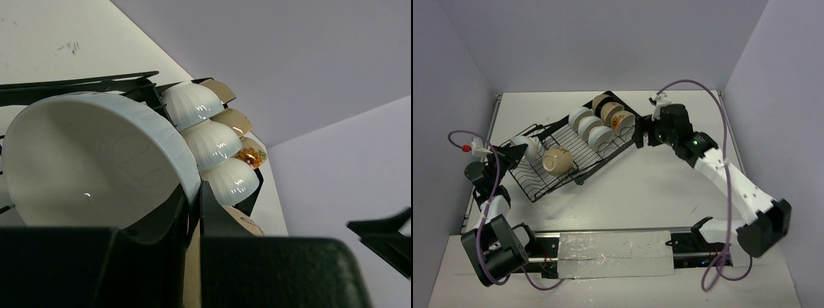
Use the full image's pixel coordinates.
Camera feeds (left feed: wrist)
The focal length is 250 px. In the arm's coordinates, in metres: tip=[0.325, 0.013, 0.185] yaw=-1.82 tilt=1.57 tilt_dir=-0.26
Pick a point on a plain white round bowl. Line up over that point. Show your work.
Plain white round bowl: pixel (96, 160)
Where the gripper would land: (142, 204)
Offset right in the image ~ -0.035 m
Offset up in the image ~ 0.019 m
Image right, in the arm's axes = (cos(yaw), sin(yaw)) = (cos(-1.82), sin(-1.82)) = (-0.247, -0.969)
Image up, in the arm's axes = (-sin(yaw), cos(yaw)) = (0.969, -0.247)
Move = offset right * image right + offset up * image up = -0.035 * (-0.247, -0.969) + 0.019 * (0.969, -0.247) = (0.027, 0.029) m
Target = tip + move = (0.325, 0.013) + (0.027, 0.029) = (0.352, 0.042) m
Distance to move = sqrt(0.027**2 + 0.029**2) = 0.040 m
Lined up before moving (within 0.02 m)? 0.040 >= 0.02, so no
